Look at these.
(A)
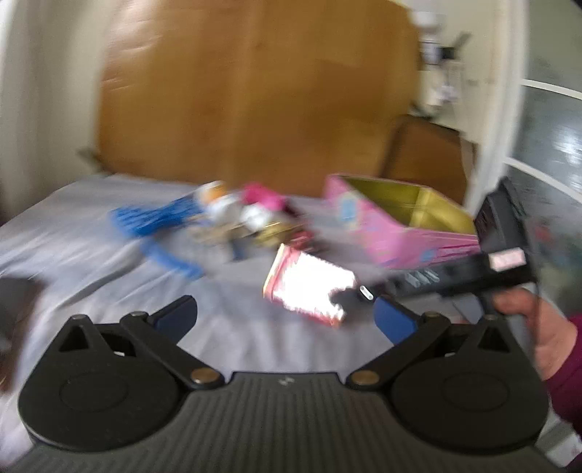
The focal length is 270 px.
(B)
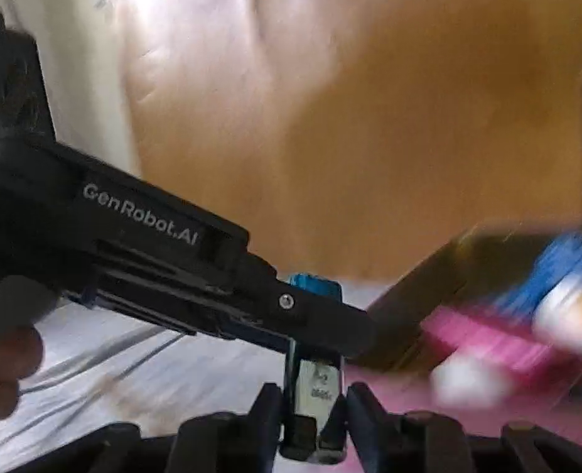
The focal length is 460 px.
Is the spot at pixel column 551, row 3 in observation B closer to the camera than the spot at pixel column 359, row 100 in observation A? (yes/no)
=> yes
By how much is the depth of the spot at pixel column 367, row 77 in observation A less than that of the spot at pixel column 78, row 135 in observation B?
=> 38.8 centimeters
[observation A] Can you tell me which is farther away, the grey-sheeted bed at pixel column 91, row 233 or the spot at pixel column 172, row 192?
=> the spot at pixel column 172, row 192
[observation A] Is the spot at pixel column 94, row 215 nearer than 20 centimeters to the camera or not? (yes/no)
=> no
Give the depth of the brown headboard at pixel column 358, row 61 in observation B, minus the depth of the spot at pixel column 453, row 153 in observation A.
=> -14.2 centimeters
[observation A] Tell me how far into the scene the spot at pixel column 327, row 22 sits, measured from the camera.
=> approx. 43.4 centimeters
